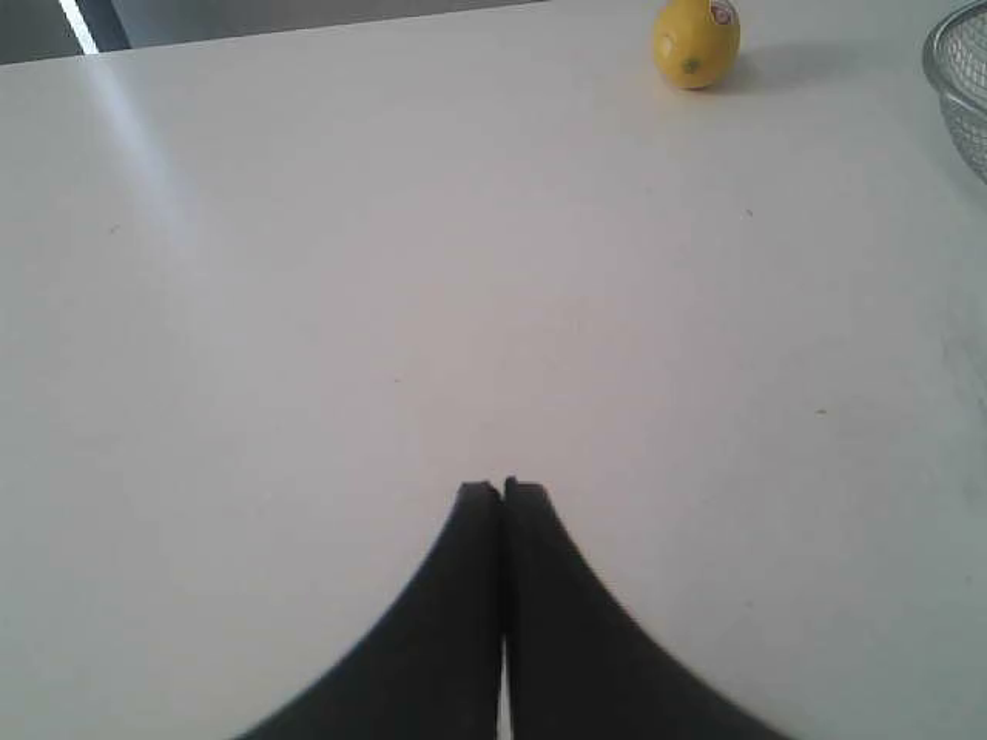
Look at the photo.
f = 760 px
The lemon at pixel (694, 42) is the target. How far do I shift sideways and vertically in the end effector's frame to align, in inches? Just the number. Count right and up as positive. 4.9, 3.0
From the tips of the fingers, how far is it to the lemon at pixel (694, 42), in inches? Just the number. 16.8
